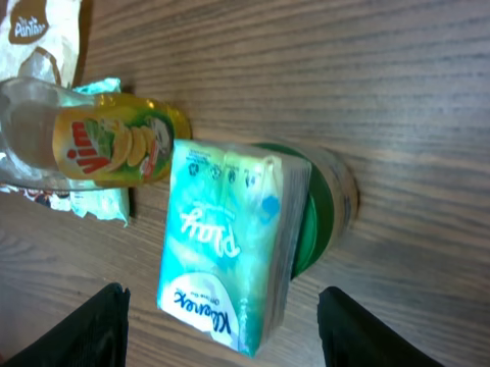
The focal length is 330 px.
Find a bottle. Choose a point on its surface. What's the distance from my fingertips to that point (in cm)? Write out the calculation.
Where the fingertips would meet: at (231, 303), depth: about 9.5 cm
Bottle: at (52, 138), depth: about 16.8 cm
Forward = object depth - fingertip depth = 16.8 - 9.5 = 7.3 cm
Right of the fingertips: about -9.1 cm
Down from the fingertips: about -5.7 cm
Total distance = sqrt(forward^2 + right^2 + down^2) = sqrt(7.3^2 + (-9.1)^2 + (-5.7)^2) = 13.0 cm
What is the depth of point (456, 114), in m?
0.172
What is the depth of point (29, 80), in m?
0.169
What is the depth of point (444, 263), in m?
0.179
